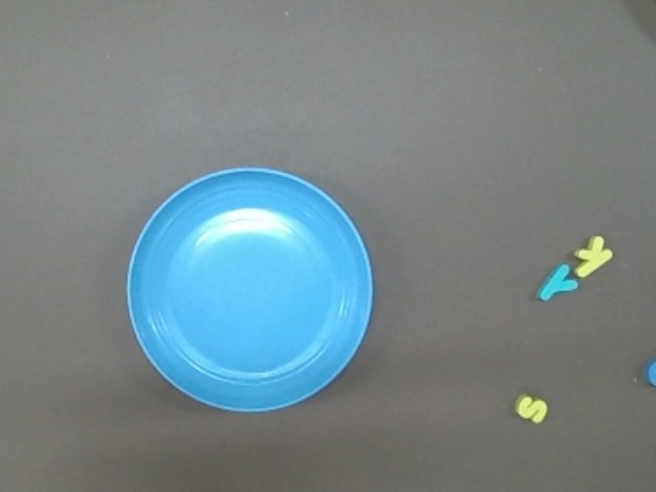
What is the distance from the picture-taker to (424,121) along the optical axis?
581 millimetres

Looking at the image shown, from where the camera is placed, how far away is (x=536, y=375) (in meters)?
0.598

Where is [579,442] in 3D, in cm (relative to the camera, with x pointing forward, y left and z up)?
(60.5, -21.7, -17.1)

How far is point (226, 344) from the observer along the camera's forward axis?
1.832 ft

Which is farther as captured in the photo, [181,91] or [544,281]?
[544,281]

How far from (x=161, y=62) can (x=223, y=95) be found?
0.187 feet

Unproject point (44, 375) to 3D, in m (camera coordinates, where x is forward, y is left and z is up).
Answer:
(0.549, 0.242, -0.110)

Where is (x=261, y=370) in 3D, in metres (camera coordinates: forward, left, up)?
(0.561, 0.056, -0.104)

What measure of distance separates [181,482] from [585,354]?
364 mm

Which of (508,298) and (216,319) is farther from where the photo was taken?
(508,298)

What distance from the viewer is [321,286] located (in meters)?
0.567

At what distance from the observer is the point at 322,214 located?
55.7 cm

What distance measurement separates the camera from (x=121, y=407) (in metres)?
0.558

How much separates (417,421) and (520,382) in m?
0.094

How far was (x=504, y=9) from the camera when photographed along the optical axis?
586mm

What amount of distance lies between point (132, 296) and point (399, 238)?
8.93 inches

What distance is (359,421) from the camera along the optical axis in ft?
1.908

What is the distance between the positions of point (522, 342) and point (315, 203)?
0.702 feet

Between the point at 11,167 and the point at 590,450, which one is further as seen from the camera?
the point at 590,450

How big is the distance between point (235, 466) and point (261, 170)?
25.3cm

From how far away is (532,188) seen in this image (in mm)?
593
